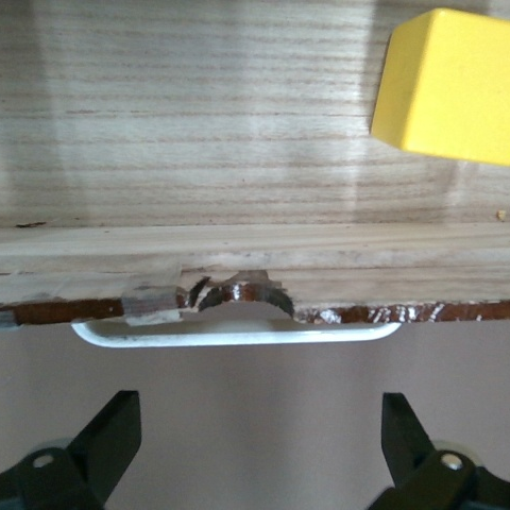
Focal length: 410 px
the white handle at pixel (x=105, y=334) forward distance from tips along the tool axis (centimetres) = 6.5
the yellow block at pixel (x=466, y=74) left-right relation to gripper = right
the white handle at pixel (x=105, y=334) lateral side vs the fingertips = left
